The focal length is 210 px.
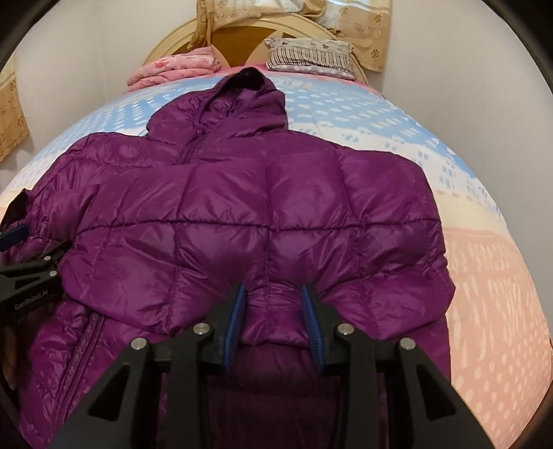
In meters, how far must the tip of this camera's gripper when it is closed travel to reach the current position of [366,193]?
0.10

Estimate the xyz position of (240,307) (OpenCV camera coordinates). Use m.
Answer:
(-0.014, 0.032, 0.093)

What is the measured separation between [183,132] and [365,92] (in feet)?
3.00

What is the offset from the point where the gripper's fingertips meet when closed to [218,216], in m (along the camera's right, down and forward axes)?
(-0.033, -0.049, 0.000)

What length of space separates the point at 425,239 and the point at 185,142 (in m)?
0.27

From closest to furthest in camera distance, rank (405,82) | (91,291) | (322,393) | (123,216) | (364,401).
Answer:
(364,401), (322,393), (91,291), (123,216), (405,82)

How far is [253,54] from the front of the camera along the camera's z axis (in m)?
1.11

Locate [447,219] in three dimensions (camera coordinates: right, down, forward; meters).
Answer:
(0.201, -0.020, 0.180)

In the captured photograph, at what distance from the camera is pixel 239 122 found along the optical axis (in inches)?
9.94

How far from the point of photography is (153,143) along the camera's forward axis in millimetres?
221

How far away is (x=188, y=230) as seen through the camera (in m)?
0.12

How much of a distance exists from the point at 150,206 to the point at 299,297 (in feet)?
0.40

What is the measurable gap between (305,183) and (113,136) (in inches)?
10.67

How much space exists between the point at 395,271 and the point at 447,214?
0.512ft

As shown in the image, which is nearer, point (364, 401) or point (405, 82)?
point (364, 401)

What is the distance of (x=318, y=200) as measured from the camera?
13.6cm

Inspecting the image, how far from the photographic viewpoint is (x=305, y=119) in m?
0.39

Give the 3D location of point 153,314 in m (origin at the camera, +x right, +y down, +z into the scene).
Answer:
(-0.066, 0.044, 0.101)

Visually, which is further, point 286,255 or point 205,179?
point 205,179

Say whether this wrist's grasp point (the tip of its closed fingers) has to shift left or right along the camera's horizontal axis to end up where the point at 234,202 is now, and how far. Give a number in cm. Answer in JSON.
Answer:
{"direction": "left", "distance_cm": 2.5}

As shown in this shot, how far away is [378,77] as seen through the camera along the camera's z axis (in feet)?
3.72

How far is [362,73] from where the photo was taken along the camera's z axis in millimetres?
1096

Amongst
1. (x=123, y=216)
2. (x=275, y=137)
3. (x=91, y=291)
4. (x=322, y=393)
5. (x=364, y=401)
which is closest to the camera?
(x=364, y=401)

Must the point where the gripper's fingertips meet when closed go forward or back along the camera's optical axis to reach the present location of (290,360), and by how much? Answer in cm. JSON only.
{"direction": "back", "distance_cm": 4.1}

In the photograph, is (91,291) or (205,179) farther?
(205,179)

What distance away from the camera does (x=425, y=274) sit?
114 mm

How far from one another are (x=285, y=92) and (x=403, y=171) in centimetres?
57.8
